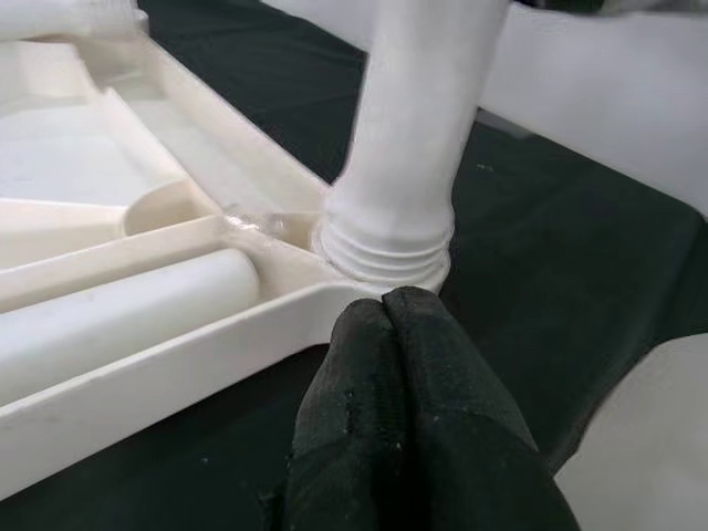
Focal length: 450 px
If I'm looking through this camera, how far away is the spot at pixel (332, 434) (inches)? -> 2.4 inches
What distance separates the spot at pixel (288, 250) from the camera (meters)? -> 0.185 meters
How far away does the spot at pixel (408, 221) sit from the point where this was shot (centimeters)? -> 16.8 centimeters
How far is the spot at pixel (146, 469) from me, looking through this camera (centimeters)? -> 15.2 centimeters
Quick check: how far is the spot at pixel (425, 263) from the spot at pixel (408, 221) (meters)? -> 0.021 meters
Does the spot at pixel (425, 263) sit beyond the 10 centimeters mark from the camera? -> yes
